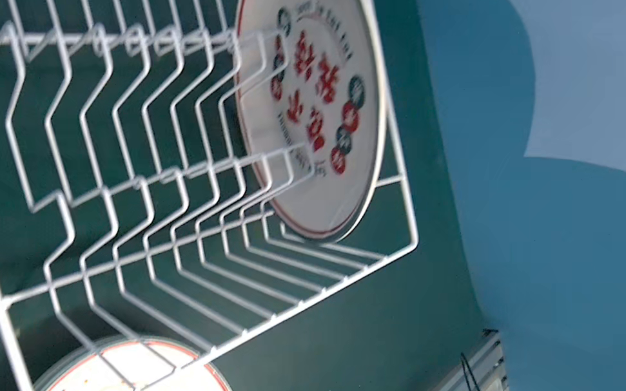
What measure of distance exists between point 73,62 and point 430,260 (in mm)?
519

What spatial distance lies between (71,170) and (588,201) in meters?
0.634

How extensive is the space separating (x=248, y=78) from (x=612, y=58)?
0.450 metres

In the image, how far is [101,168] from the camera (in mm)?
291

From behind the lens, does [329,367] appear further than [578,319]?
No

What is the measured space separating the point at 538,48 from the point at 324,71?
433 mm

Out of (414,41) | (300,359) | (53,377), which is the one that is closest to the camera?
(53,377)

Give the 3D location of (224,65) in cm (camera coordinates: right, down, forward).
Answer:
(-8.1, -10.6, 39.3)

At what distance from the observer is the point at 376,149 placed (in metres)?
0.279

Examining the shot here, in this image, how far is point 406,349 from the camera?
1.922ft

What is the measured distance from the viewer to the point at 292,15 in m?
0.327

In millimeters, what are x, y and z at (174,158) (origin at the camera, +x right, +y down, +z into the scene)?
(-112, -28, 342)

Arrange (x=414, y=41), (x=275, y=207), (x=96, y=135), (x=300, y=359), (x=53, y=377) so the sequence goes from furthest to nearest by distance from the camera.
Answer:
1. (x=414, y=41)
2. (x=300, y=359)
3. (x=275, y=207)
4. (x=96, y=135)
5. (x=53, y=377)

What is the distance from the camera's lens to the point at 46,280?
0.253m

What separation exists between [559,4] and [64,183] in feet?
1.976

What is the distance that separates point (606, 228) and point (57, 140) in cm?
66.3

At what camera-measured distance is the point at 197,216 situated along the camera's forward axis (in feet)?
1.160

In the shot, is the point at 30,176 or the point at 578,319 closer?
the point at 30,176

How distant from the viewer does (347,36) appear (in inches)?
11.24

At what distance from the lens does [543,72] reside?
659 mm

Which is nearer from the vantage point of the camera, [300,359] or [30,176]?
[30,176]

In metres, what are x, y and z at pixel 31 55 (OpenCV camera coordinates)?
(-0.180, -0.086, 0.256)

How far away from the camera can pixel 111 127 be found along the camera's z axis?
30.0 centimetres
